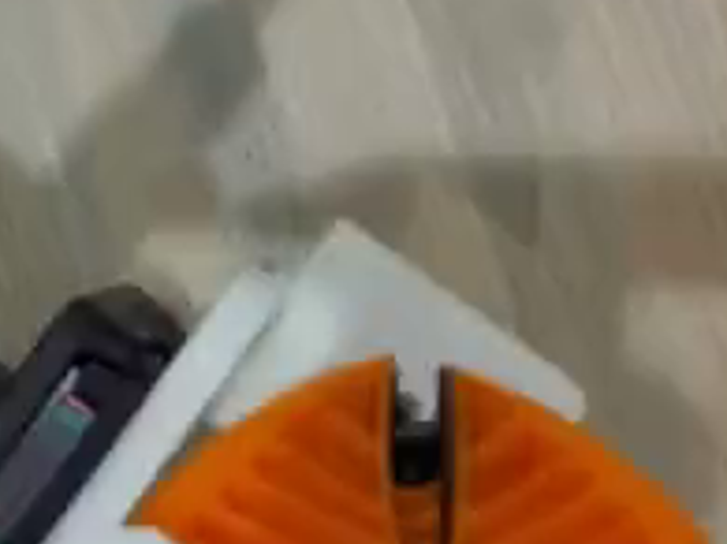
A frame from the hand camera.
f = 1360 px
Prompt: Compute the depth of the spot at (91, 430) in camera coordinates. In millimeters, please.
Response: 212

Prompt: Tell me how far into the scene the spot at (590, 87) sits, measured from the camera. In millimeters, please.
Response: 397

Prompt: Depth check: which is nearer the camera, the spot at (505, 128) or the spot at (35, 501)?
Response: spot at (35, 501)

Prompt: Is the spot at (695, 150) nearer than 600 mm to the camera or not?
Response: Yes

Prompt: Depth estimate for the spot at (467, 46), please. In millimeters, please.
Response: 399

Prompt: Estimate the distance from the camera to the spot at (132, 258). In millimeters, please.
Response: 407

